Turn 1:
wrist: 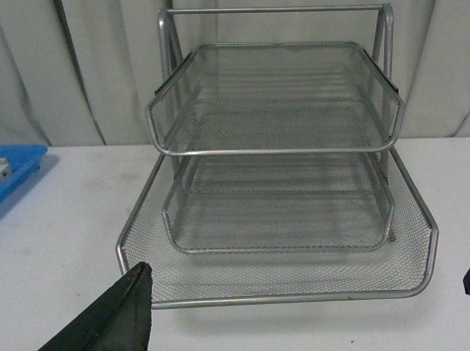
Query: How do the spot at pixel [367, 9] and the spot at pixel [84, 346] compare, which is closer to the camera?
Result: spot at pixel [84, 346]
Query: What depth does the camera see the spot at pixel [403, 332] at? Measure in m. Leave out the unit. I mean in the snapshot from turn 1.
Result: 0.371
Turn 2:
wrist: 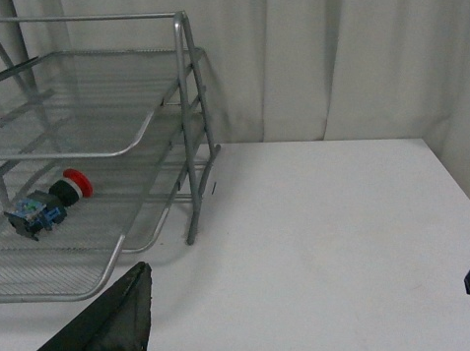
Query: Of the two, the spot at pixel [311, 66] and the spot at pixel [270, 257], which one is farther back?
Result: spot at pixel [311, 66]
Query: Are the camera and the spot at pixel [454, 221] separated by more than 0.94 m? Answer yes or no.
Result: No.
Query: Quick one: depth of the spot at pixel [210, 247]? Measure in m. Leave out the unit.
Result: 0.503
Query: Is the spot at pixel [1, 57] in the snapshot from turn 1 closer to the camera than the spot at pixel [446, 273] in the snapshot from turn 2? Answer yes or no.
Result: No.
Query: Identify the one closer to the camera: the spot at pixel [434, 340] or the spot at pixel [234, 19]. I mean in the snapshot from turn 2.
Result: spot at pixel [434, 340]
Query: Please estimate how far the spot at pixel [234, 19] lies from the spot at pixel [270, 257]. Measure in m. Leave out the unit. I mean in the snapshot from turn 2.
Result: 0.377
